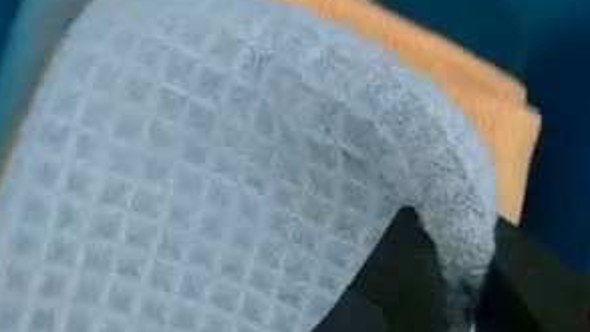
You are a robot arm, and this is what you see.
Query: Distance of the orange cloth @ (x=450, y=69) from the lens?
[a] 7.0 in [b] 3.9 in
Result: [a]
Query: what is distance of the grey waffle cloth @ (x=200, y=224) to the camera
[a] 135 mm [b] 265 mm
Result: [a]
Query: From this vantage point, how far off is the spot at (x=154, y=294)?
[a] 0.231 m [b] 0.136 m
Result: [b]
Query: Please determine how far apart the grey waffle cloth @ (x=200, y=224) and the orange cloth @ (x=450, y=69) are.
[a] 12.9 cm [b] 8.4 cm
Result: [b]
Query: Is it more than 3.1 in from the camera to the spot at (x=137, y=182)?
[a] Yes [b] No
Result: [a]
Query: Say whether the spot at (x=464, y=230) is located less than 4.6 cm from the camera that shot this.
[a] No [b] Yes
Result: [a]
